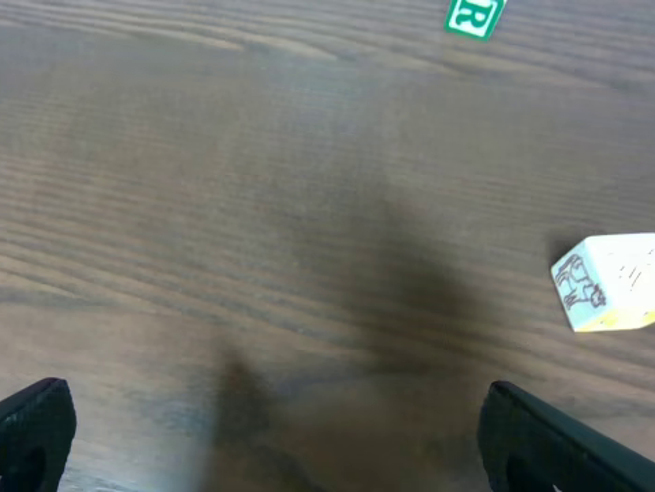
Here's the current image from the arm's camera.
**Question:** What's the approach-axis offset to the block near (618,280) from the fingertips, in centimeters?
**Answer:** 7.4 centimeters

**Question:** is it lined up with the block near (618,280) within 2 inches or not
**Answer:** no

